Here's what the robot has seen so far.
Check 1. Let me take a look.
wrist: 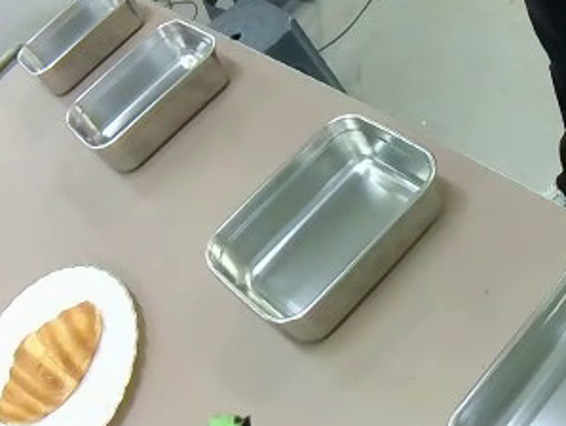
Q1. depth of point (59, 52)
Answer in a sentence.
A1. From the viewpoint of this photo, point (59, 52) is 1013 millimeters away.

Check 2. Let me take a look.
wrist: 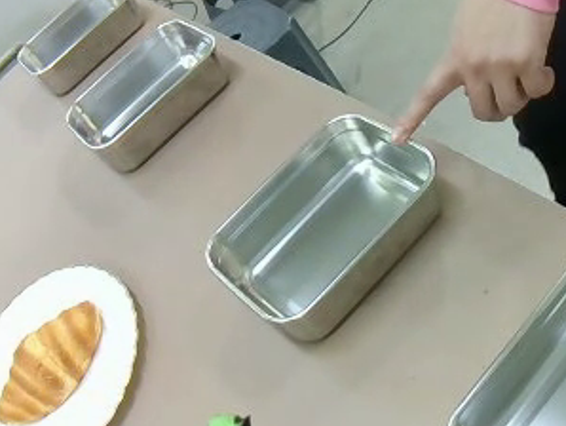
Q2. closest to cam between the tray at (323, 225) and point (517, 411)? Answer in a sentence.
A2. Of point (517, 411) and the tray at (323, 225), the one nearer the lens is point (517, 411).

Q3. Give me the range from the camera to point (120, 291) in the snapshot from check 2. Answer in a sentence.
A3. Point (120, 291) in the snapshot from check 2 appears at a camera distance of 646 millimeters.

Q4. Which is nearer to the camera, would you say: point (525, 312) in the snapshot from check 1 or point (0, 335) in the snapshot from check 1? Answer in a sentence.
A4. Of point (525, 312) in the snapshot from check 1 and point (0, 335) in the snapshot from check 1, the one in front from the camera's view is point (525, 312) in the snapshot from check 1.

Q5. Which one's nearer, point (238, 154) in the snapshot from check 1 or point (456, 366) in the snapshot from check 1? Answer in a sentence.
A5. Of the two, point (238, 154) in the snapshot from check 1 and point (456, 366) in the snapshot from check 1, the one nearest the camera is point (456, 366) in the snapshot from check 1.

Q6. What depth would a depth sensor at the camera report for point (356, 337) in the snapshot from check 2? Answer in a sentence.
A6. Measured from the camera, point (356, 337) in the snapshot from check 2 is 527 millimeters away.

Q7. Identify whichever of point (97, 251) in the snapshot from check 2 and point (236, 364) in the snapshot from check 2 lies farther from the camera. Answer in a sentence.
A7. Comparing point (236, 364) in the snapshot from check 2 and point (97, 251) in the snapshot from check 2, the more distant object is point (97, 251) in the snapshot from check 2.

